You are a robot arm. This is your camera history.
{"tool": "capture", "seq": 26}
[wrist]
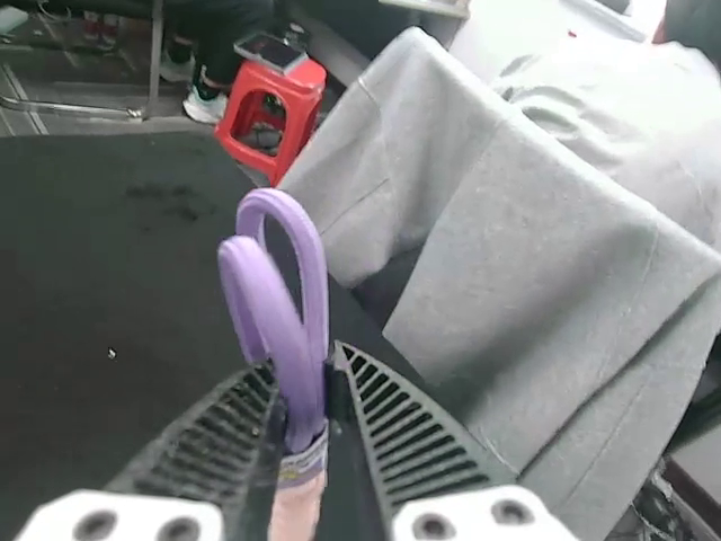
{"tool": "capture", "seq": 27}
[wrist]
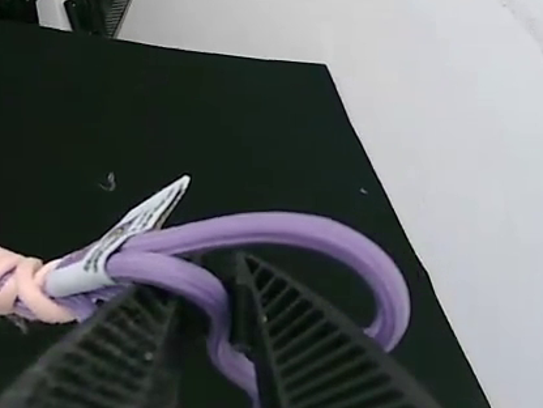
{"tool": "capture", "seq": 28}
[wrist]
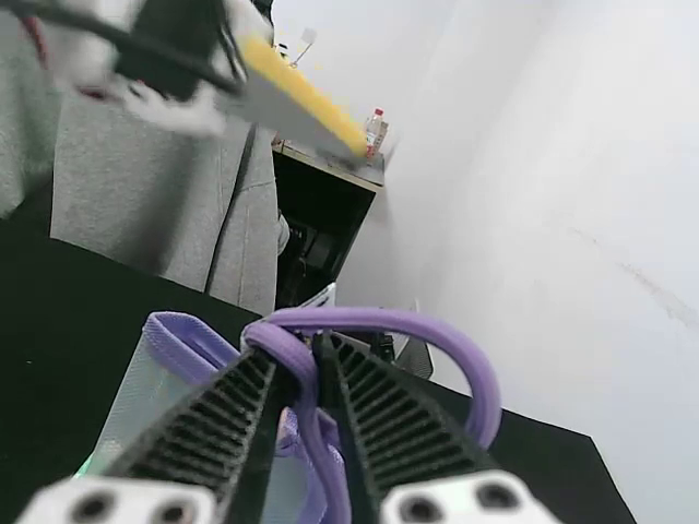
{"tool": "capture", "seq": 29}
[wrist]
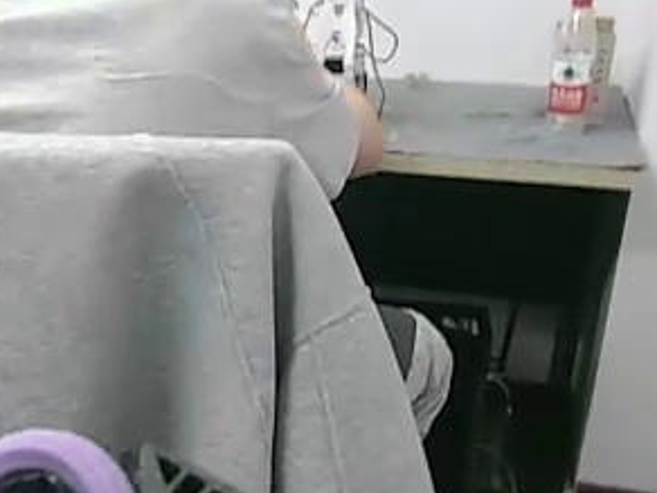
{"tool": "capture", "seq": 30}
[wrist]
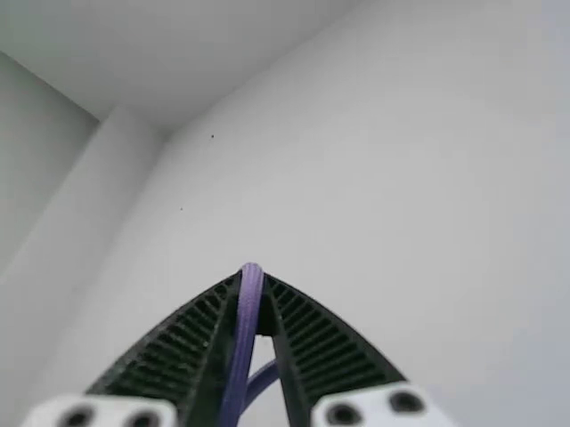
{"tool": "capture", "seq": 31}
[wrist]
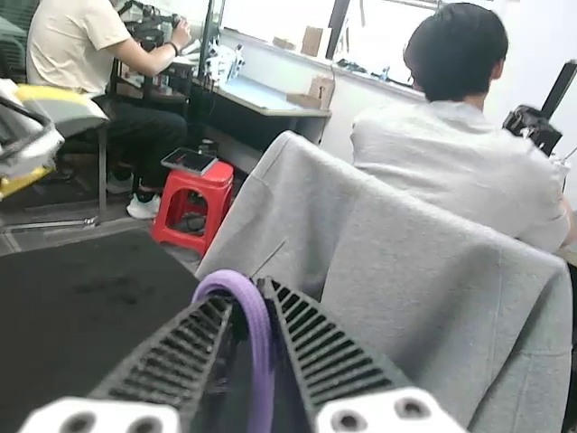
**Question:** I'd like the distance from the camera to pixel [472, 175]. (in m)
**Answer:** 0.741 m

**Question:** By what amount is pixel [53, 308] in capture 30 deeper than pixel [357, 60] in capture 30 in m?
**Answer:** 0.477 m

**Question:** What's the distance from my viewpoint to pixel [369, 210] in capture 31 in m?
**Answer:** 0.570 m

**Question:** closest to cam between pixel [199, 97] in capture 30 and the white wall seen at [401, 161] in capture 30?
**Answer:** The white wall seen at [401, 161] in capture 30

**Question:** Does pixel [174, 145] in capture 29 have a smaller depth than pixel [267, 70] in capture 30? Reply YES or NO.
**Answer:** YES

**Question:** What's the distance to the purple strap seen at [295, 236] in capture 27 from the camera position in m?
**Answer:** 0.122 m

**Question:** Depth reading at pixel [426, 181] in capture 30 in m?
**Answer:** 0.657 m

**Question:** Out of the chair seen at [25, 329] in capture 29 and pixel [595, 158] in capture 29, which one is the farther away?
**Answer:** Pixel [595, 158] in capture 29

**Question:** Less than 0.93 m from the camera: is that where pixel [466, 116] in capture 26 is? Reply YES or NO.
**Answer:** YES

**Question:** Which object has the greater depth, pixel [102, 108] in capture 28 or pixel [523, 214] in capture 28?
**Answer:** Pixel [523, 214] in capture 28

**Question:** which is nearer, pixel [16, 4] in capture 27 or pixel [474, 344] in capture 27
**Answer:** Pixel [474, 344] in capture 27

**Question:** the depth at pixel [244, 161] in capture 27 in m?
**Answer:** 0.563 m

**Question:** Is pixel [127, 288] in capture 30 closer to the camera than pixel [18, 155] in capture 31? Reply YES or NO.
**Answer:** NO

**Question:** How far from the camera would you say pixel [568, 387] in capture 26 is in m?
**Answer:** 0.564 m

